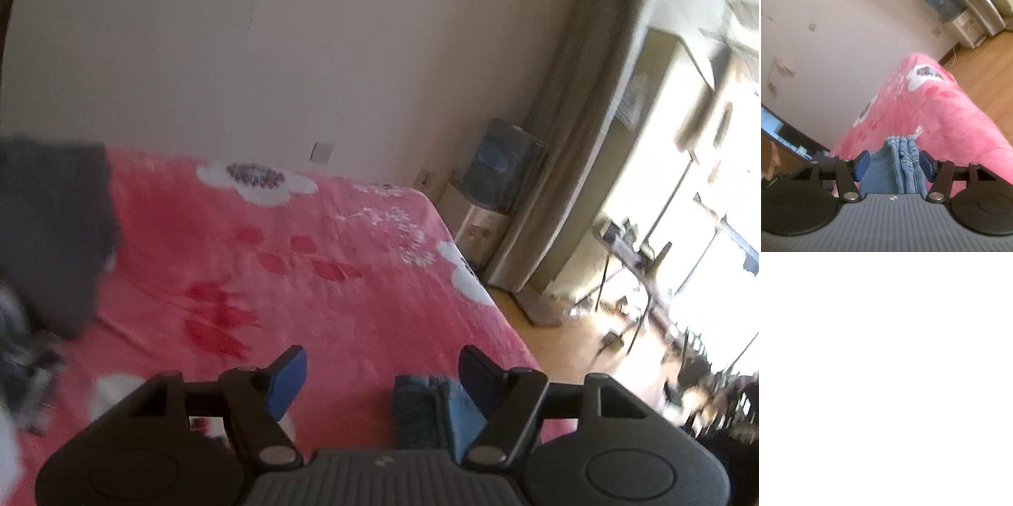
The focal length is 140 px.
[INFO] direct distance the point at (919, 46)–the bunched denim garment at (902, 165) (m): 1.44
[INFO] the point at (972, 23) distance from the point at (814, 55) (m): 1.61
[INFO] camera proximity the bunched denim garment at (902, 165) vs the point at (886, 99): bunched denim garment at (902, 165)
[INFO] farthest of the point at (972, 23) and the point at (802, 35): point at (802, 35)
[INFO] camera-nearest of the point at (829, 28) and the point at (864, 93): point at (829, 28)
